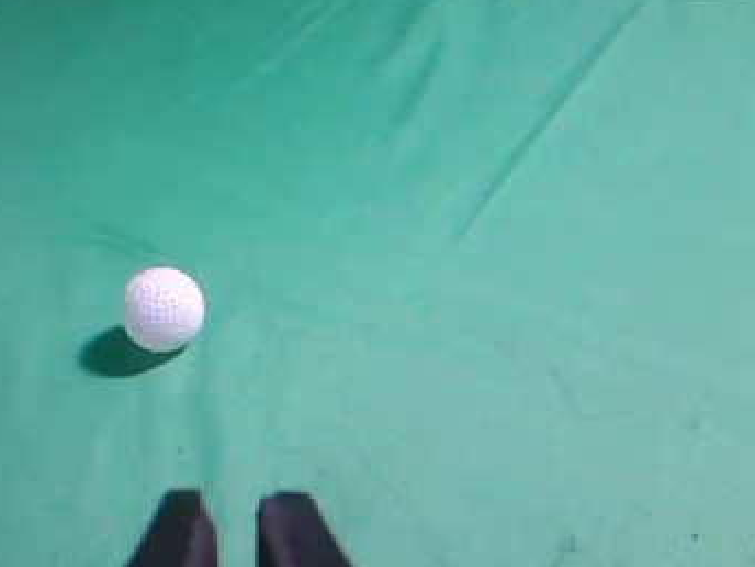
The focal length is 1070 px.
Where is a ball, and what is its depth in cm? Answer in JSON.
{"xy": [165, 304], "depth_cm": 50.0}
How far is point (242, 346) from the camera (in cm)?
51.7
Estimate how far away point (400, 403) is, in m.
0.465
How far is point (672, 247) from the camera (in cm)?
50.8
